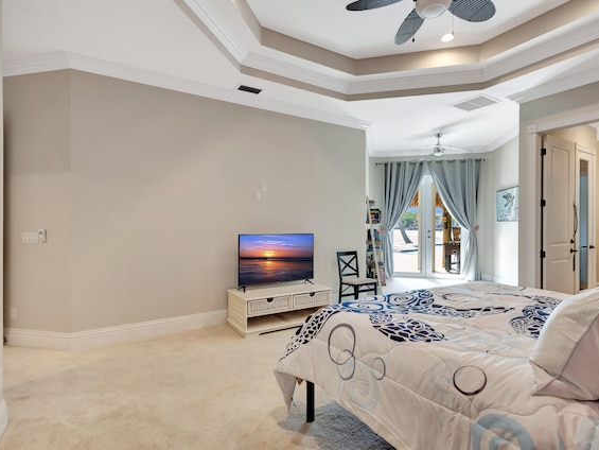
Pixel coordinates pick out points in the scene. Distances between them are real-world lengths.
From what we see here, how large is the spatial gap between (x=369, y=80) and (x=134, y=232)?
3.11 metres

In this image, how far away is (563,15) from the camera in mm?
2903

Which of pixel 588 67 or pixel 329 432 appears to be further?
pixel 588 67

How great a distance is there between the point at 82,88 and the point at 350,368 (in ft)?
11.2

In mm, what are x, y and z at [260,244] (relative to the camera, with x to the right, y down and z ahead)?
(-450, 226, 4027)

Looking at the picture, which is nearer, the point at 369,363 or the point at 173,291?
the point at 369,363

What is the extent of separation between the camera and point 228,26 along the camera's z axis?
2.98 metres

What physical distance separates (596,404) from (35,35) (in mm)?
4119

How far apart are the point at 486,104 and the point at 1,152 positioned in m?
4.77

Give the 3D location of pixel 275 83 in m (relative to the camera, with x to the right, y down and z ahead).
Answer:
(-0.26, -1.53, 3.78)

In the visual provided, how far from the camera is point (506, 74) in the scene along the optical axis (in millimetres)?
3645

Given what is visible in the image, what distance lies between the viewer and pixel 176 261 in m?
3.76

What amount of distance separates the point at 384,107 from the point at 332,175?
1118 mm

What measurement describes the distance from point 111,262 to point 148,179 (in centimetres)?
89

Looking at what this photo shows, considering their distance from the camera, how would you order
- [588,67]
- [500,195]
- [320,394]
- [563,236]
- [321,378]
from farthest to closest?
[500,195]
[563,236]
[588,67]
[320,394]
[321,378]

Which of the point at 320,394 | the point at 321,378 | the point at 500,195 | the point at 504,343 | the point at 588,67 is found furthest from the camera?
the point at 500,195

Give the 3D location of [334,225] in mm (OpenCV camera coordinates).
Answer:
(497, 7, 4902)

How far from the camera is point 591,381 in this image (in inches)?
38.4

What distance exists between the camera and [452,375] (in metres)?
1.23

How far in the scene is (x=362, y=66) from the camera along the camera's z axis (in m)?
3.95

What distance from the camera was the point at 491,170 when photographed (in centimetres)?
668

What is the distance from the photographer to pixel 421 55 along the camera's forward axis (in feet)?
12.3
